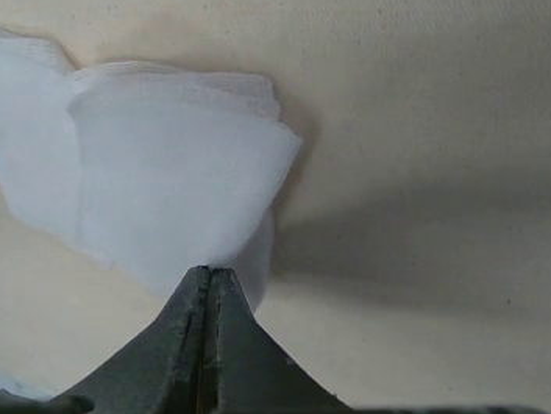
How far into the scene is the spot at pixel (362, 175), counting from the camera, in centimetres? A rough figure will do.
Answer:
The camera is 12 centimetres from the spot at pixel (362, 175).
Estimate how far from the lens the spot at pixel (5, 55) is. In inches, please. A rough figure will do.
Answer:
Roughly 6 inches.
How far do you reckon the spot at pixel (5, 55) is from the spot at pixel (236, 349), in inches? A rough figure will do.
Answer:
Looks like 4 inches.
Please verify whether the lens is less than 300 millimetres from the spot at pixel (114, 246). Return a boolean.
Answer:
True
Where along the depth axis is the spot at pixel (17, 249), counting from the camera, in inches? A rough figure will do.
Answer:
Approximately 8 inches.
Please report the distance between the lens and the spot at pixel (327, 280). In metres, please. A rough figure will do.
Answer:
The camera is 0.15 metres from the spot at pixel (327, 280).
